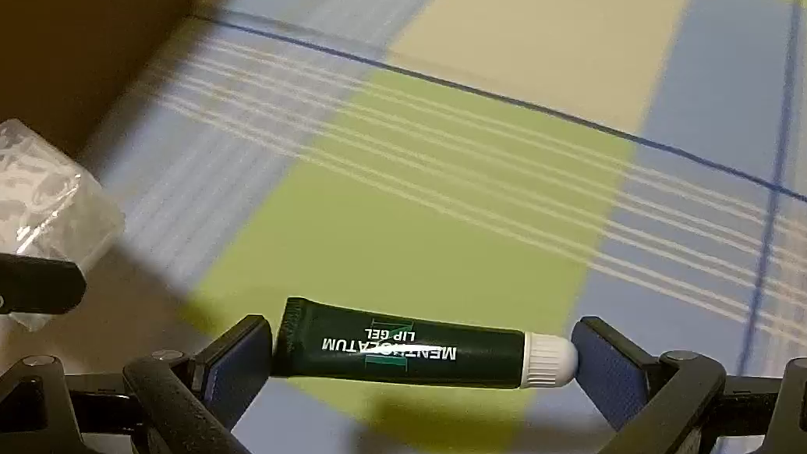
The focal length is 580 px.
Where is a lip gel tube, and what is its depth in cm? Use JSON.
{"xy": [401, 352], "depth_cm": 13.5}
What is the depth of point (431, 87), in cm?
31.1
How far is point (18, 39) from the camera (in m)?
0.238
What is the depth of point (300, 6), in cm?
36.7
